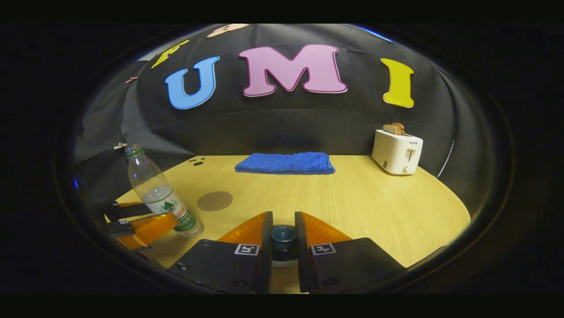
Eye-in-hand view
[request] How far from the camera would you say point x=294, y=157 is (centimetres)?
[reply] 61cm
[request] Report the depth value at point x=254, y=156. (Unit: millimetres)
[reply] 673mm
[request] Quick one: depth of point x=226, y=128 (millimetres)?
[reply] 641mm
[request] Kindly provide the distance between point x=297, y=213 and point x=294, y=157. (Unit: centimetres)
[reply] 48cm
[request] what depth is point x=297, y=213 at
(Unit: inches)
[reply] 6in
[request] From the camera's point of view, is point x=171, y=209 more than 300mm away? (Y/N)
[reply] N
